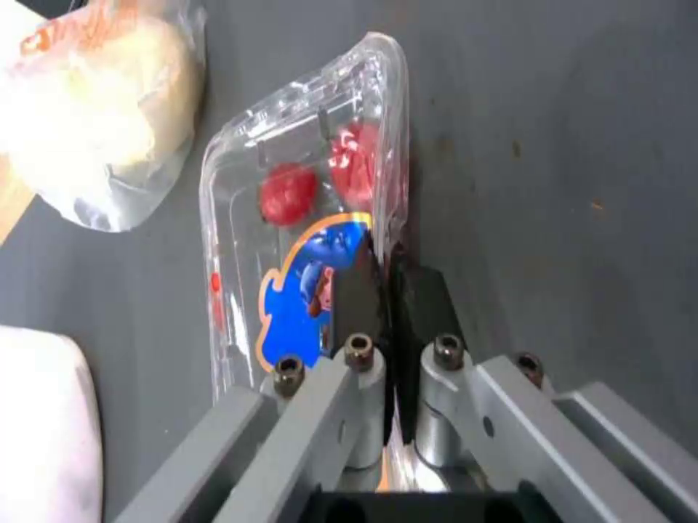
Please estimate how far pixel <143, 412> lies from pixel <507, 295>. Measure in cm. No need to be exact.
About 24 cm.
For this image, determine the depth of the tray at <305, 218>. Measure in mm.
About 158 mm.
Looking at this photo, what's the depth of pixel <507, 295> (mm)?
About 123 mm.
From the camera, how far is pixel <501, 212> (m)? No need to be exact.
About 0.13 m.
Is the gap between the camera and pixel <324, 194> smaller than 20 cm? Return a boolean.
True
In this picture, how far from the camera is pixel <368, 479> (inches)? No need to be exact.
About 4 in.
